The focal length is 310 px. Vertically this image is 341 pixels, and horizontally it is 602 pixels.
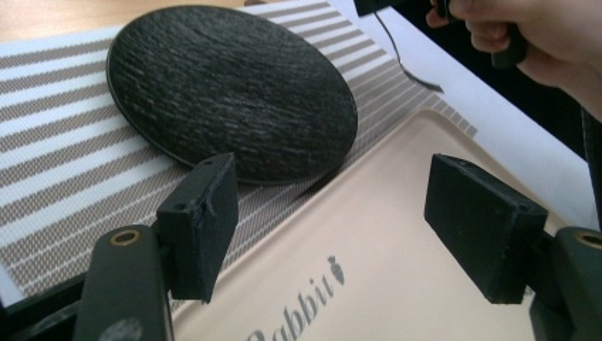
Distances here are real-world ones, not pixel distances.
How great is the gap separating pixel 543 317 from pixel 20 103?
28.5 cm

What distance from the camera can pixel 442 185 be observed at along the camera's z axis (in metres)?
0.10

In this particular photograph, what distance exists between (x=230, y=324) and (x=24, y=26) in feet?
1.00

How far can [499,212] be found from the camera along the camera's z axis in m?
0.07

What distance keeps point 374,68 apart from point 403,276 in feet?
0.89

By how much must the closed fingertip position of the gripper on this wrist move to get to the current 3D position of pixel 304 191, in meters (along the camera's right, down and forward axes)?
(-0.007, 0.014, 0.137)

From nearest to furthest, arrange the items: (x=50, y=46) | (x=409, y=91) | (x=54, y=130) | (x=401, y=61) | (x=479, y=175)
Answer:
1. (x=479, y=175)
2. (x=54, y=130)
3. (x=50, y=46)
4. (x=409, y=91)
5. (x=401, y=61)

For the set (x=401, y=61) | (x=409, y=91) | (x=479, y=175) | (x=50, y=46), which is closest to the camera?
(x=479, y=175)

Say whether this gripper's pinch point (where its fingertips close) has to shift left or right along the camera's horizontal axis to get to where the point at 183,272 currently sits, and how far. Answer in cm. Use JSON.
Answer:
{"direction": "left", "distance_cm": 3.8}

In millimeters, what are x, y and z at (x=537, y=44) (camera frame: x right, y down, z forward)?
(186, -99, 240)

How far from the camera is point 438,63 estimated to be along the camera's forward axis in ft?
1.58

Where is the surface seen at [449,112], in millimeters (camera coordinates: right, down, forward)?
(196, -76, 405)

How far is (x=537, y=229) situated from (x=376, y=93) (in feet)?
1.05

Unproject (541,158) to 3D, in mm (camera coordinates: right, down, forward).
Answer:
(334, -17, 424)

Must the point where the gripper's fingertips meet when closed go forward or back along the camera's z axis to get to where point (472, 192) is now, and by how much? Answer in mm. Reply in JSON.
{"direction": "back", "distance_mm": 29}

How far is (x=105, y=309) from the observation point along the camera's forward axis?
4.9 centimetres

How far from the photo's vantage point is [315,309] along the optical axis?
7.69 inches

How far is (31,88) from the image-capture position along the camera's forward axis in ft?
0.69

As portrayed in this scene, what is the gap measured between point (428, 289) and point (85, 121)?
27.8 cm

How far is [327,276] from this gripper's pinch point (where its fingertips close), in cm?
12.2

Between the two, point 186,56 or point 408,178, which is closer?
point 186,56

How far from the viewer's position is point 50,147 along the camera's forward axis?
19.4cm

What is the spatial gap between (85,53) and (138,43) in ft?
0.14

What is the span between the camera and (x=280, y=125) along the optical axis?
265 mm

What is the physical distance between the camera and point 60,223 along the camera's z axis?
172mm

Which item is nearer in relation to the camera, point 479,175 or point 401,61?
point 479,175
